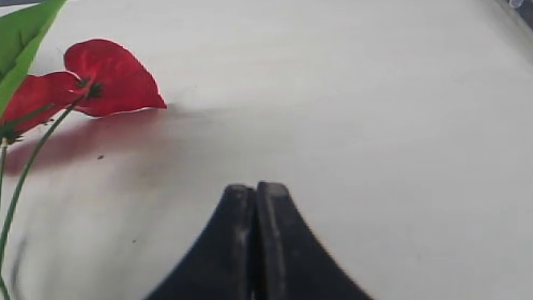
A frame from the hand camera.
Along where the gripper points, the separation between its tips and the flower near [110, 76] is 27.8 centimetres.
The side of the gripper that the flower near [110, 76] is on is the left.
